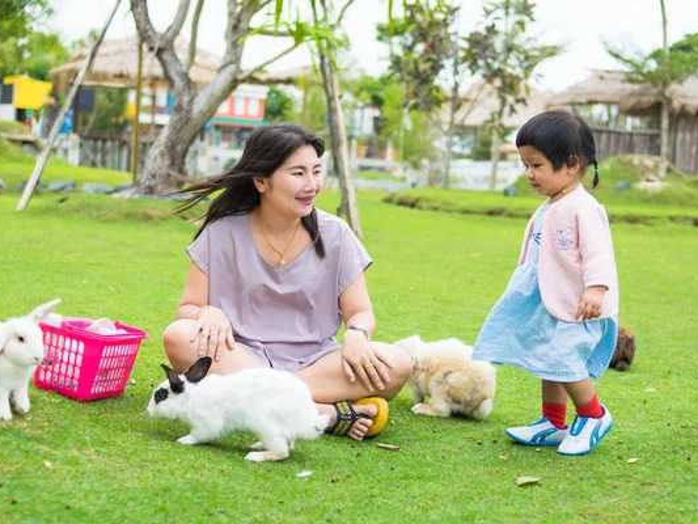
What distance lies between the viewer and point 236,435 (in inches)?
146

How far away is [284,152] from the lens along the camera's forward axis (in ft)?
12.3

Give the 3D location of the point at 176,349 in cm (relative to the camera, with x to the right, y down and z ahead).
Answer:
(-71, 36, 372)

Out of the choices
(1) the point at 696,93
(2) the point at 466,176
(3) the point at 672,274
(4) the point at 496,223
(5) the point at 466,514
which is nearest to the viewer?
(5) the point at 466,514

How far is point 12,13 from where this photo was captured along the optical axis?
19952 mm

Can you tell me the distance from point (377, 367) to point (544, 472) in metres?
0.77

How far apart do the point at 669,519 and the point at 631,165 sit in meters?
19.5

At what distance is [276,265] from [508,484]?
1398 millimetres

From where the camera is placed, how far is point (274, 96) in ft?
128

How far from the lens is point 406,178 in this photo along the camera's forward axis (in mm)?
30465

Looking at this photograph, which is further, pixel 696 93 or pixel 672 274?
pixel 696 93

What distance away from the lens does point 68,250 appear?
351 inches

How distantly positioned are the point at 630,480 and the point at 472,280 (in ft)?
19.5

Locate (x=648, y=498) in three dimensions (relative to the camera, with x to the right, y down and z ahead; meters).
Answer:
(1.03, 0.81, 3.14)

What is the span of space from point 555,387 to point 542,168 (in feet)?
3.09

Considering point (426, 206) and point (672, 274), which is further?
point (426, 206)

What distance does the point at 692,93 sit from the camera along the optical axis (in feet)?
80.5

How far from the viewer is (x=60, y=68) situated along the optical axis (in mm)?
26651

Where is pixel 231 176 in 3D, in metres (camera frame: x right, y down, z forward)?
(-0.51, -0.37, 3.90)

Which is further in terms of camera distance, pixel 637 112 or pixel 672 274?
pixel 637 112

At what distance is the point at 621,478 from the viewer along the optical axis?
11.1 feet

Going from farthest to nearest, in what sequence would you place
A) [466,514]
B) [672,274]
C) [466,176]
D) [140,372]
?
[466,176] → [672,274] → [140,372] → [466,514]

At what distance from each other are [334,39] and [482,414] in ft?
23.1
